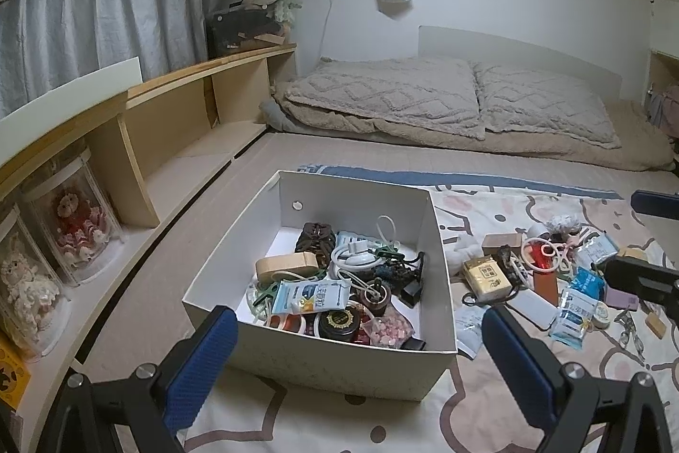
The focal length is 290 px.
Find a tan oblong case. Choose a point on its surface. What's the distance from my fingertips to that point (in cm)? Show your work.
Where the fingertips would meet: at (356, 301), depth ~ 13.1 cm
Tan oblong case: at (286, 266), depth ~ 39.5 cm
Ahead = object depth - fingertip depth = 39.5 - 13.1 = 26.4 cm
Right of the fingertips ~ -9.8 cm
Down from the fingertips ~ 2.2 cm
Distance = sqrt(ahead**2 + right**2 + down**2) = sqrt(26.4**2 + (-9.8)**2 + 2.2**2) = 28.2 cm
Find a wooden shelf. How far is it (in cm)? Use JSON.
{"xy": [168, 89], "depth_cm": 47.7}
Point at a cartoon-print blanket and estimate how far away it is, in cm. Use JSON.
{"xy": [360, 447], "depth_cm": 23.6}
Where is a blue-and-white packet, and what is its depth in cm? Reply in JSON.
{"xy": [312, 296], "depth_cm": 35.0}
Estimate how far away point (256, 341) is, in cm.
24.6
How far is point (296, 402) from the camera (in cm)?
27.6
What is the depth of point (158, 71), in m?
0.685
